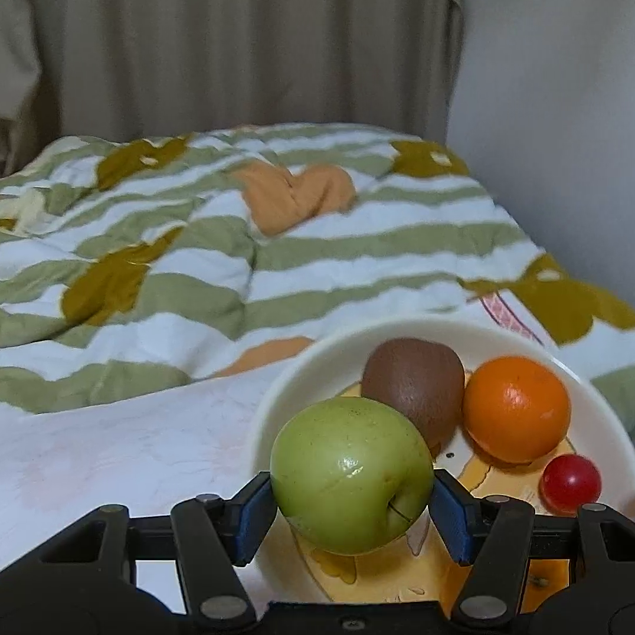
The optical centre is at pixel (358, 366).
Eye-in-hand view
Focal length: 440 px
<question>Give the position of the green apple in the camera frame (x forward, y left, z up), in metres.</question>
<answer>(0.125, 0.000, -0.024)</answer>
